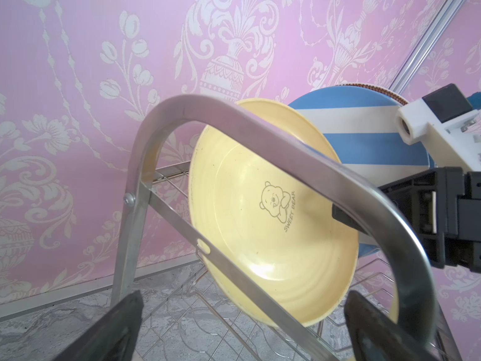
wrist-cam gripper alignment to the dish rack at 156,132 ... 4.7 cm to the left, 5.9 cm up
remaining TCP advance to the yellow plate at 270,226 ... 10.8 cm
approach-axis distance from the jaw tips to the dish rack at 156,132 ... 5.4 cm
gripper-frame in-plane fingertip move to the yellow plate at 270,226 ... 2.9 cm to the right, 4.3 cm down
